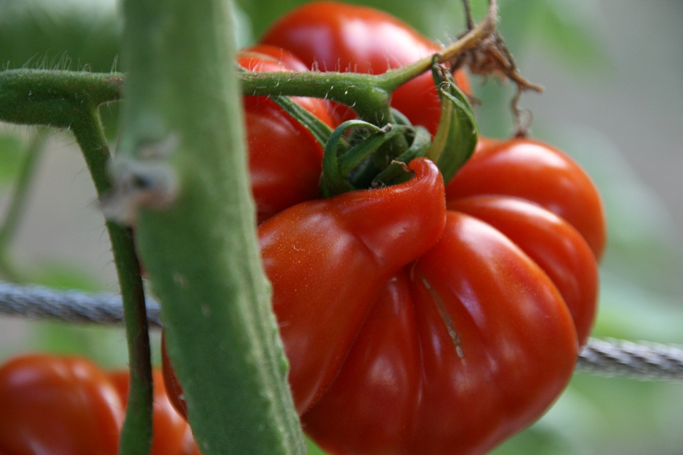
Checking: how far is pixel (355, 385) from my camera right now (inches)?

Roughly 8.9 in.

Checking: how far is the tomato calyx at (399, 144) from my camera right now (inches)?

Roughly 9.3 in.

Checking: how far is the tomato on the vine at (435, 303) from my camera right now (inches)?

Roughly 9.1 in.

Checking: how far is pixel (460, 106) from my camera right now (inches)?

Roughly 9.0 in.

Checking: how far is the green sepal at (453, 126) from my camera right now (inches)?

Roughly 9.2 in.

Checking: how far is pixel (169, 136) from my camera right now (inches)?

Roughly 5.6 in.

